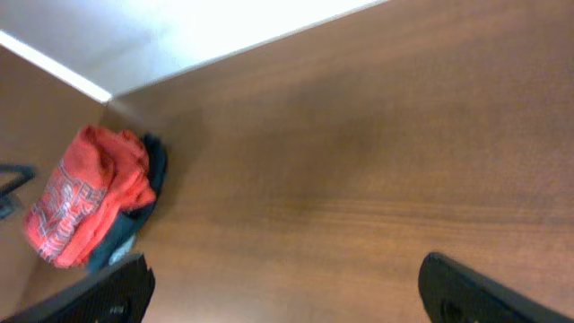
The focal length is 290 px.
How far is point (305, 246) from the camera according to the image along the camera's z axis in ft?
1.34

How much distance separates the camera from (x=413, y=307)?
0.31 m

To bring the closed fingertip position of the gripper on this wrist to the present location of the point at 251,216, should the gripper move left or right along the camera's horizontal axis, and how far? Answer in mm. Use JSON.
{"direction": "left", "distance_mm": 54}

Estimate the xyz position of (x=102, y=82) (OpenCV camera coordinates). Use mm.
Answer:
(-595, -255, 945)

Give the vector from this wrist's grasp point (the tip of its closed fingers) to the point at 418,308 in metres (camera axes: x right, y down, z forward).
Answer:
(0.145, 0.124, 0.217)

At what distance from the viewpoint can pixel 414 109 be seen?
407mm

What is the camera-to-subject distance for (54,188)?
585mm

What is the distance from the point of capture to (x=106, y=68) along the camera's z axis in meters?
0.87

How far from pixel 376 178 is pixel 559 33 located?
276 mm

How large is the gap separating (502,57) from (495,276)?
0.893 feet

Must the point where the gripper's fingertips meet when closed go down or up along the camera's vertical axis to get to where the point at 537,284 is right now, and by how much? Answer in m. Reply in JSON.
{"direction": "down", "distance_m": 0.082}

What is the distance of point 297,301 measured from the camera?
1.257 ft

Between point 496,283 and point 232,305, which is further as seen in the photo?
point 232,305

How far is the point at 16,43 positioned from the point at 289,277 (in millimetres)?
992

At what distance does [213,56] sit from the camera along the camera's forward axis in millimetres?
749

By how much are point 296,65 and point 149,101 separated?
19.65 inches

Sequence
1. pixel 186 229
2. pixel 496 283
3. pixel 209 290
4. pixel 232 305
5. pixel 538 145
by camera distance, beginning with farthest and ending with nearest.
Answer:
pixel 186 229 > pixel 209 290 > pixel 232 305 > pixel 538 145 > pixel 496 283

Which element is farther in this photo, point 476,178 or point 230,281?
point 230,281

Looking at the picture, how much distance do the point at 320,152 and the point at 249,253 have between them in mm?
192

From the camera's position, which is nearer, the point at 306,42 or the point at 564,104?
the point at 564,104

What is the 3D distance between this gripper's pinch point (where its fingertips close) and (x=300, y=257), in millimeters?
327

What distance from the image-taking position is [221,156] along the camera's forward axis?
578 millimetres

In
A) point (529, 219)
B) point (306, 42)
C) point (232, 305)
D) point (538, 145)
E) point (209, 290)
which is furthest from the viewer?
point (306, 42)

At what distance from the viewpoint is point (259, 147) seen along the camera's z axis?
0.53 m

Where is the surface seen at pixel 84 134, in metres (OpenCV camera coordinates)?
(-0.398, -0.053, 0.575)

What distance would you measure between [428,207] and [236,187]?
1.028 ft

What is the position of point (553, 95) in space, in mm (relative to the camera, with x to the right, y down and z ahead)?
(305, -74, 326)
